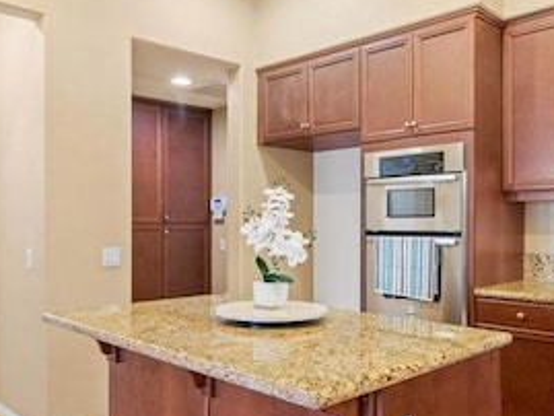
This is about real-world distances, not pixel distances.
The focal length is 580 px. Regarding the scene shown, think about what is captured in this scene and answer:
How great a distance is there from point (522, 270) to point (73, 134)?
2868mm

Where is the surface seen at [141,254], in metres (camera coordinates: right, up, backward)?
(-1.33, -0.46, -5.69)

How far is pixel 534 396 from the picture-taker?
2.90m

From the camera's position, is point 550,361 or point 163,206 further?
point 163,206

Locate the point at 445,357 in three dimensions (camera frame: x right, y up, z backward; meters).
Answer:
(0.46, -0.41, -1.55)

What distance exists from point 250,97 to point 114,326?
9.10 feet

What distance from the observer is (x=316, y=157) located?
4801mm

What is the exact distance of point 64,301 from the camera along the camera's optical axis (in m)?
3.44

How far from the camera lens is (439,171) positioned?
10.8ft

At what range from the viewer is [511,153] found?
11.0 ft

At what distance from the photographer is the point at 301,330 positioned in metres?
1.97

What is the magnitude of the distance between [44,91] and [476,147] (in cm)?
250

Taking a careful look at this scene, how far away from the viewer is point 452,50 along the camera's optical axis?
10.8 feet

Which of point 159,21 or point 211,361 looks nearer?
point 211,361

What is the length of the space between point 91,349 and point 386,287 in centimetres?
187

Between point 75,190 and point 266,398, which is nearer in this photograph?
point 266,398

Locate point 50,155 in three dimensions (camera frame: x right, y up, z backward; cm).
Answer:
(-132, 30, -341)

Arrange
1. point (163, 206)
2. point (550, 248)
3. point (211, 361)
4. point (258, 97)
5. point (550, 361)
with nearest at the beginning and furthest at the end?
point (211, 361) < point (550, 361) < point (550, 248) < point (258, 97) < point (163, 206)

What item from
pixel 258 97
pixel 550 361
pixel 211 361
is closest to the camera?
pixel 211 361

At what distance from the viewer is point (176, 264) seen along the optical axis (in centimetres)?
596

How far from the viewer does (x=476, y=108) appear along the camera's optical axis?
126 inches

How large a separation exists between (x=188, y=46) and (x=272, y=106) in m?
0.74

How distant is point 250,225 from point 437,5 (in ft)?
6.64
